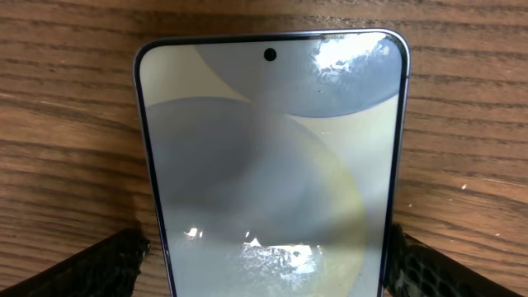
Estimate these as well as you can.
Prompt: Tell me the gap between the fingertips and the phone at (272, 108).
a: 0.05 metres
b: 0.19 metres
c: 0.09 metres
Response: a

